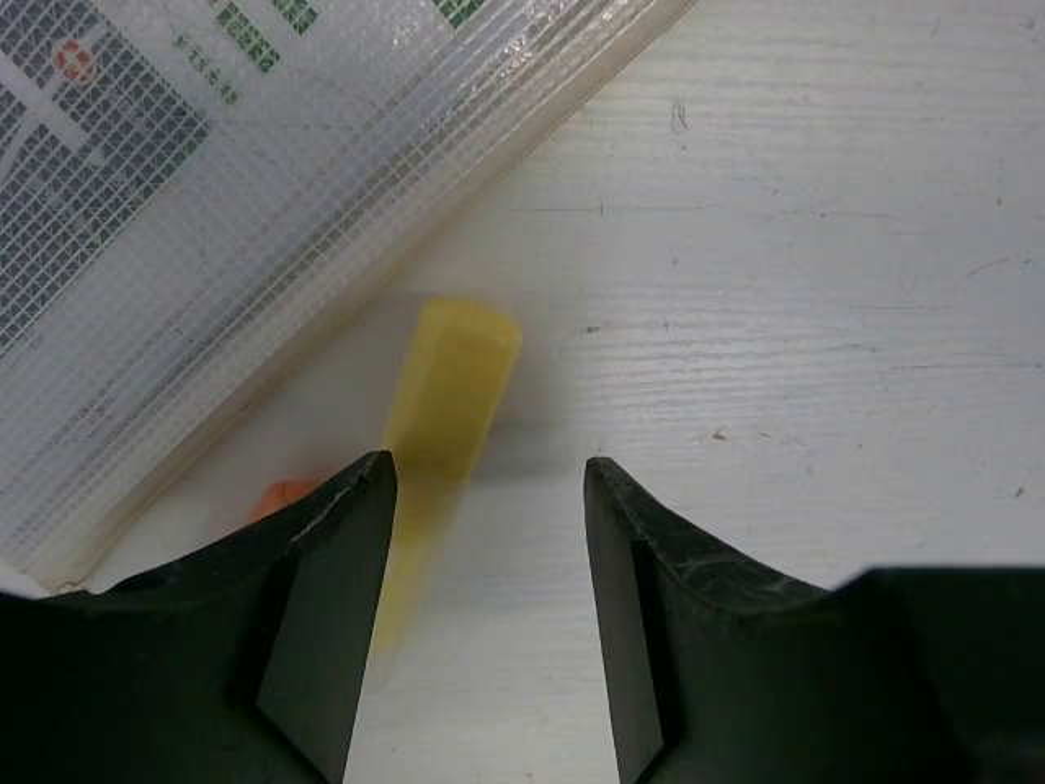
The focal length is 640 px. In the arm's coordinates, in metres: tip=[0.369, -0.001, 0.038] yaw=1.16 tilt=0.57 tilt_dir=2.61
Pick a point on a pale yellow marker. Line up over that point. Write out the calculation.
Pale yellow marker: pixel (462, 355)
Spot straight below the gripper: (485, 450)
Offset right in the picture ≈ -0.005 m
Offset up in the picture ≈ 0.025 m
Picture right, in the arm's axes = (cos(yaw), sin(yaw)) = (cos(1.16), sin(1.16)) = (0.399, 0.917)
Picture up, in the arm's axes = (-sin(yaw), cos(yaw)) = (-0.917, 0.399)
Move = offset right · picture right + offset up · picture up = -0.005 · (0.399, 0.917) + 0.025 · (-0.917, 0.399) = (-0.025, 0.005) m
Target = tip + move = (0.369, -0.001) + (-0.025, 0.005) = (0.344, 0.004) m
Distance to move = √((-0.025)² + 0.005²) = 0.025 m
Lined up before the move (within 0.02 m)? 0.025 ≥ 0.02, so no
